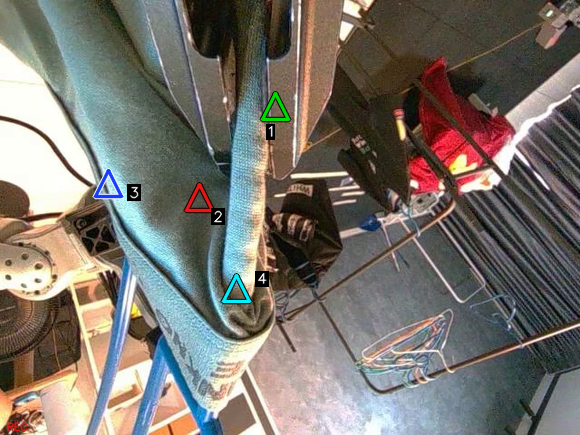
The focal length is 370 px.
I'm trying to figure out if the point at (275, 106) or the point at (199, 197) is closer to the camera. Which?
the point at (275, 106)
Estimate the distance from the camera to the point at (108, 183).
roughly 10.5 centimeters
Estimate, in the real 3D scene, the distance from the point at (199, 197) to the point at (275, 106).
roughly 4.1 centimeters
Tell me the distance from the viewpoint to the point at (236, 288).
roughly 9.0 centimeters
